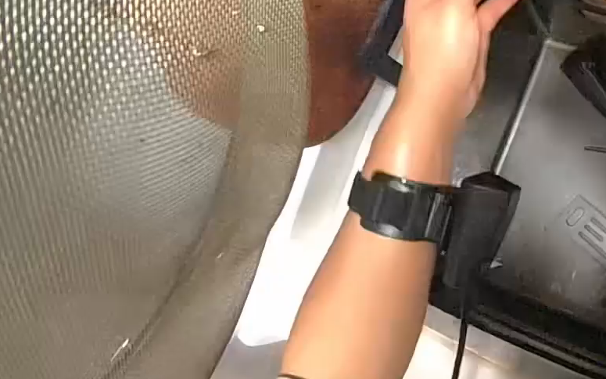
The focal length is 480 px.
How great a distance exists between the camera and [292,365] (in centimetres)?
30.1

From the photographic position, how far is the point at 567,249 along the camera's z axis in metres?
0.527

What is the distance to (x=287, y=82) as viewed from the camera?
0.484 ft

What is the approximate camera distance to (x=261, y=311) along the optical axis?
498mm

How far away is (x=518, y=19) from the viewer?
562 mm

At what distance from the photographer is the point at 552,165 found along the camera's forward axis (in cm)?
55.9

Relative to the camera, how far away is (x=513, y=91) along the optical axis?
57.4cm

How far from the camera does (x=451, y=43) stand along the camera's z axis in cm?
25.0
